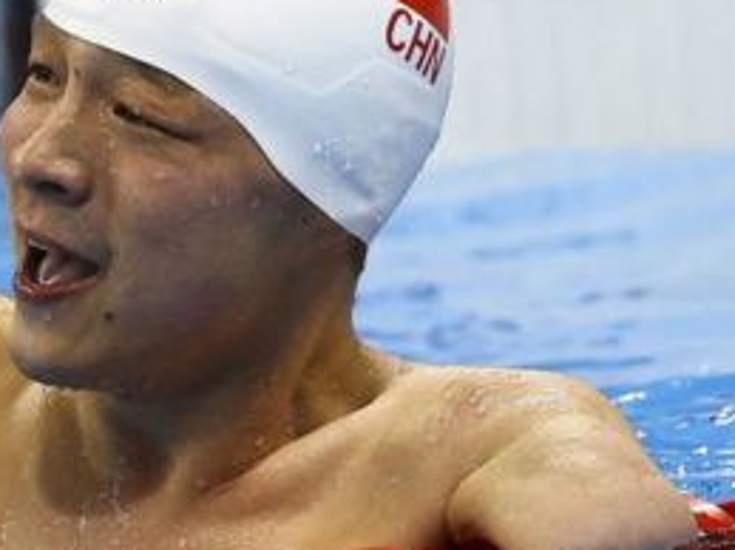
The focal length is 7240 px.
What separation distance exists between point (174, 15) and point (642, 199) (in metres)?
8.35

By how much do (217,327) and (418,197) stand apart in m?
9.37

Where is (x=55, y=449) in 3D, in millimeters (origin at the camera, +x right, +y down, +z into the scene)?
(-295, 165, 6843)

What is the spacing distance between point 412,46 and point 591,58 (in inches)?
376

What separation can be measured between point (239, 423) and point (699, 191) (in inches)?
320

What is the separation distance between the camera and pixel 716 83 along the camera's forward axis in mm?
15635

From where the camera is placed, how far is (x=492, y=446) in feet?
21.3

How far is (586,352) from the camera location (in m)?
11.3

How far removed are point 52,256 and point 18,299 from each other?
0.21 ft

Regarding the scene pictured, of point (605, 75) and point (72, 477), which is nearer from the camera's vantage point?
point (72, 477)

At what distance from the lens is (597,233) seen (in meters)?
14.0

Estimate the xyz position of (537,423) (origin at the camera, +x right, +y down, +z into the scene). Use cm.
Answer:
(15, 13, 642)

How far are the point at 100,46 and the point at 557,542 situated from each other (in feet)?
2.04

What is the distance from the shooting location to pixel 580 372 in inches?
430

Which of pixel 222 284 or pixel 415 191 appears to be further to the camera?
pixel 415 191

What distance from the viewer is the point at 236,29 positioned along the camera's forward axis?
21.4 feet

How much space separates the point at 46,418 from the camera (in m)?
6.89

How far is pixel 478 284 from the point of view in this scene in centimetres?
1315

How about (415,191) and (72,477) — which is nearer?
(72,477)

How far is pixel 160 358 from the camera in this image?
6443mm

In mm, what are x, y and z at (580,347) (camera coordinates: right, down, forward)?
(335, 114, 11393)
